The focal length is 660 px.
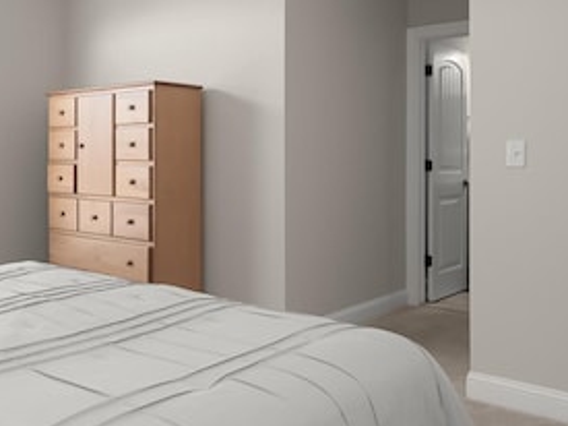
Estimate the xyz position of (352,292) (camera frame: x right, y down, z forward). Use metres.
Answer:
(0.43, 0.53, 4.80)

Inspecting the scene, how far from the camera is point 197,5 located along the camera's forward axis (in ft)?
14.2

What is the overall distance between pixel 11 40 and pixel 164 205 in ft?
6.11

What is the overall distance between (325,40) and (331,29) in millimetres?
111

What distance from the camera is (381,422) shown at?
65.2 inches

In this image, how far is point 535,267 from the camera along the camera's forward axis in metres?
3.30

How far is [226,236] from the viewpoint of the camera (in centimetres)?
433

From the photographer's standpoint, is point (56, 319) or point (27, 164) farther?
point (27, 164)

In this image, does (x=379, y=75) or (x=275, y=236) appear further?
(x=379, y=75)

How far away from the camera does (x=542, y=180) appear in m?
3.24

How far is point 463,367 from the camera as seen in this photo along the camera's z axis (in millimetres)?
3979

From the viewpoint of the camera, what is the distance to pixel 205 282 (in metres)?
4.44

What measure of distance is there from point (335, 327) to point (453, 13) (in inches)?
149

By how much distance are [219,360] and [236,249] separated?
2.63 m

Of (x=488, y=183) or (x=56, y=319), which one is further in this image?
(x=488, y=183)

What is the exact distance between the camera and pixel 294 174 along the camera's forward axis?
4132 millimetres

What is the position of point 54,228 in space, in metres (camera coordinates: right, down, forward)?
(-1.63, 0.11, 4.58)

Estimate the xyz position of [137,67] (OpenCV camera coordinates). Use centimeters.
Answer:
(-107, -106, 467)

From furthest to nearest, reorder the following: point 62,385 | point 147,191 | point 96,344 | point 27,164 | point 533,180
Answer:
point 27,164
point 147,191
point 533,180
point 96,344
point 62,385

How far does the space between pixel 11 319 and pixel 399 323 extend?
3392mm

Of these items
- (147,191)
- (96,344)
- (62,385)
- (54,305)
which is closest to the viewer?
(62,385)

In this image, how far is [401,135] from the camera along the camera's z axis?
533cm

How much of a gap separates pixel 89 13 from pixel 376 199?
2597 millimetres
